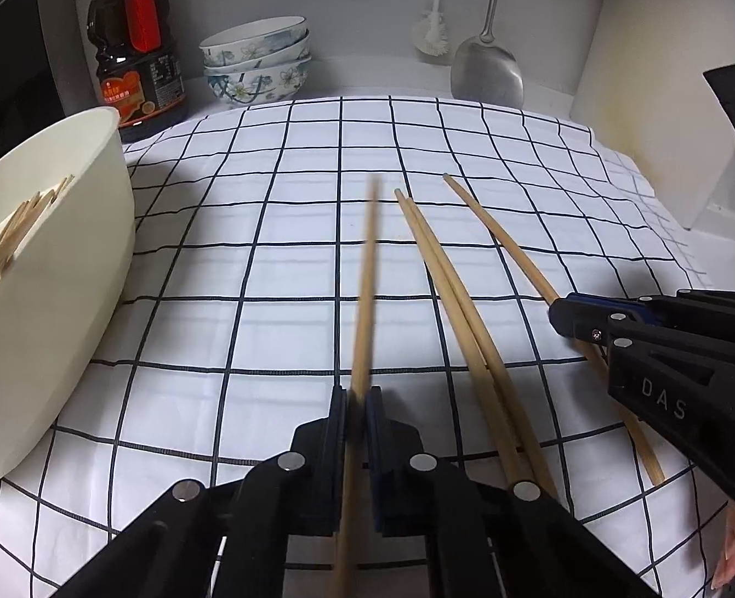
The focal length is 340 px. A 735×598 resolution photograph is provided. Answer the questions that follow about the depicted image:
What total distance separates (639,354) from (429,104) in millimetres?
293

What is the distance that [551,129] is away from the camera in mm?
291

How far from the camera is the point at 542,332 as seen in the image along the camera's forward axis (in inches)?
6.02

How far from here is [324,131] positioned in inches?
10.33

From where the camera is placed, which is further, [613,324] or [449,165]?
[449,165]

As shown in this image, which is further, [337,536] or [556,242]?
[556,242]

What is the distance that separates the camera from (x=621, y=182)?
0.897ft

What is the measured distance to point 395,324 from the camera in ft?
0.497

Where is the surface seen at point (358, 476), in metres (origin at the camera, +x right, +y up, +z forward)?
(-0.003, -0.064, 0.109)

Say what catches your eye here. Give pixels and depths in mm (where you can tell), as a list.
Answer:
- metal spatula (488, 71): 289 mm
- blurred chopstick (364, 297): 160 mm
- checked cloth (273, 275): 166 mm
- dark sauce bottle (138, 49)
- brush (432, 34): 317 mm
- cream tub (53, 286)

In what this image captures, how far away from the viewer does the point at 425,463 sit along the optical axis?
0.247ft

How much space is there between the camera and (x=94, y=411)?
0.109 m

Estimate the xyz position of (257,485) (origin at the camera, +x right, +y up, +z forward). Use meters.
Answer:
(-0.025, -0.042, 0.065)

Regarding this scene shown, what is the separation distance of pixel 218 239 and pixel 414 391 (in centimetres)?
13.7

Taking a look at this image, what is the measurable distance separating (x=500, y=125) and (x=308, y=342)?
28.8cm

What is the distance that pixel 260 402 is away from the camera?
0.124 metres

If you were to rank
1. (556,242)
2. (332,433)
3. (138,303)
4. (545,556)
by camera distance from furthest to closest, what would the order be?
(556,242), (138,303), (332,433), (545,556)

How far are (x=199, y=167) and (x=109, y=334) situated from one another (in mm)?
158
